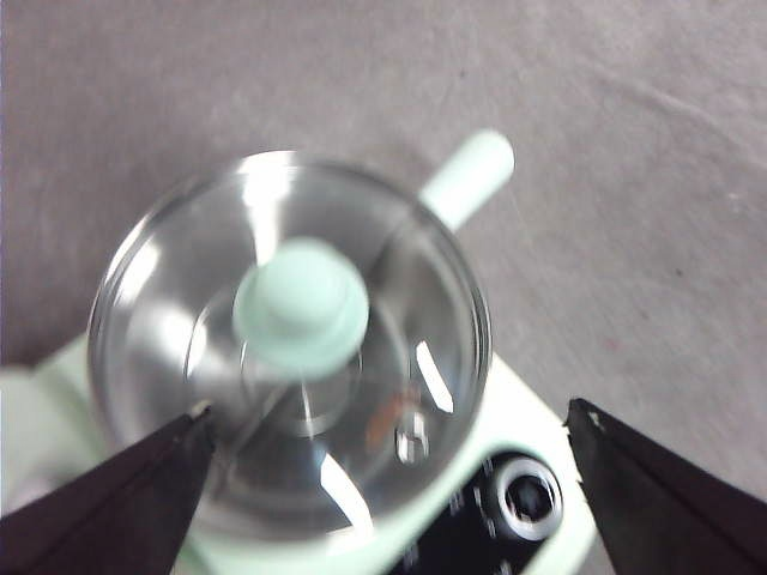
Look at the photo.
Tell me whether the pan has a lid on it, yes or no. Yes, it has a lid.
In this picture, the knob at x=301, y=306 is left of the gripper or right? left
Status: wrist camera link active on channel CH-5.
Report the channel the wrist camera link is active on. The wrist camera link is active on channel CH-5.
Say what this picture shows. It shows a lidded pan with a pale green handle on a small pale green stove, seen from above between two dark gripper fingers.
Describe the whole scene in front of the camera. A pan with a shiny metallic lid and pale green handles sits on a pale green toy-like stove with a black control panel. The stove rests on a grey-brown surface, and two dark gripper fingers reach in from the lower edges of the view.
